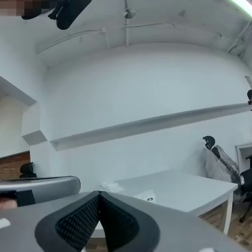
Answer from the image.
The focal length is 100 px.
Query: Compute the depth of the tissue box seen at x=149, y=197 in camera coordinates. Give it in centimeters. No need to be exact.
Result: 45 cm
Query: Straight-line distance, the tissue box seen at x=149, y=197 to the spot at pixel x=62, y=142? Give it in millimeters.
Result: 1448 mm
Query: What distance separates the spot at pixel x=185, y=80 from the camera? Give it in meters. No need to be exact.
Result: 1.59 m
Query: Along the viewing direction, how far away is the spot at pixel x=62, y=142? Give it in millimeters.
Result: 1371 mm
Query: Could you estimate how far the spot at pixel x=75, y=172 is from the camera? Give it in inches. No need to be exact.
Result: 49 in
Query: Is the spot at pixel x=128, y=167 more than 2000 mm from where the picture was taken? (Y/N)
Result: N
